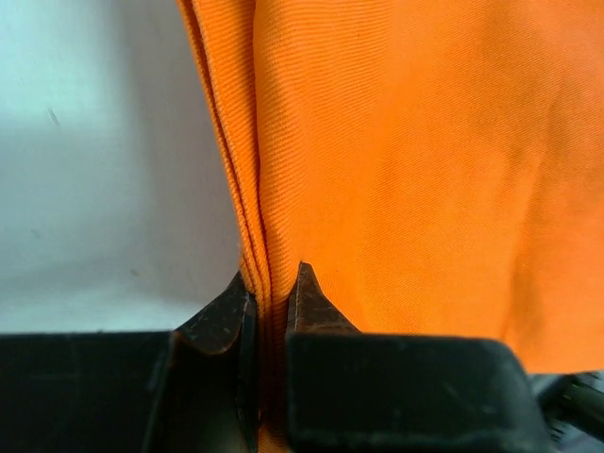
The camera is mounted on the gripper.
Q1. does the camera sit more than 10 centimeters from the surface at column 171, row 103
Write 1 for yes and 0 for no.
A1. 1

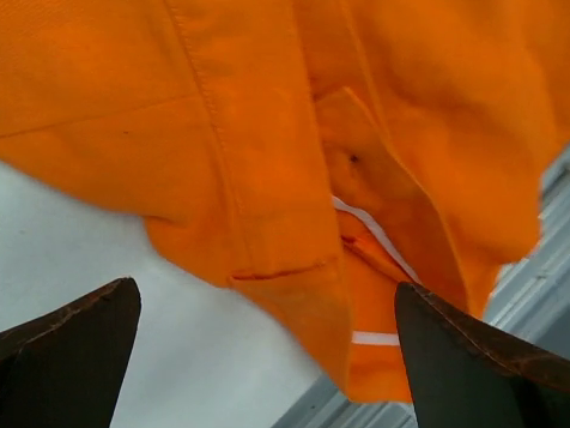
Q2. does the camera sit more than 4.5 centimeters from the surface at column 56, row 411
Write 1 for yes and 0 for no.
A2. 1

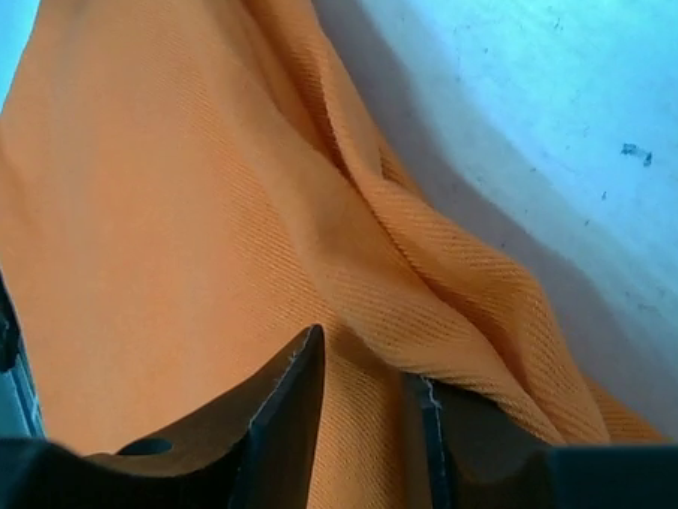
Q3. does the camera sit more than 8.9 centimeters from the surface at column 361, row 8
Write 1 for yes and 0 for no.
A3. 1

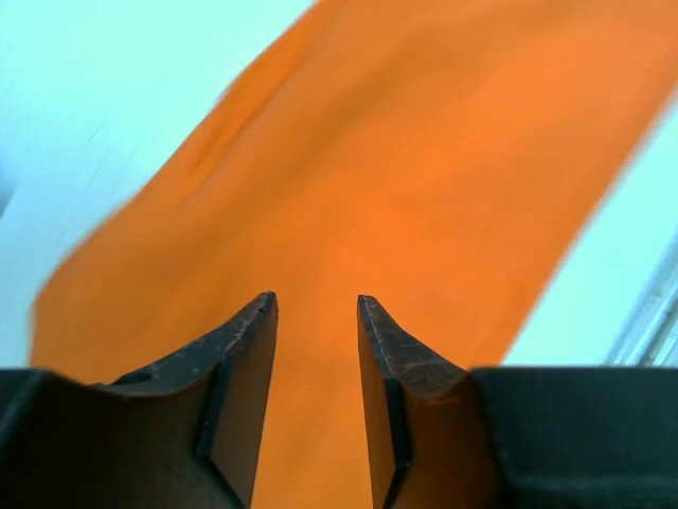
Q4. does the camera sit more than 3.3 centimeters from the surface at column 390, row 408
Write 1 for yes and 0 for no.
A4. 1

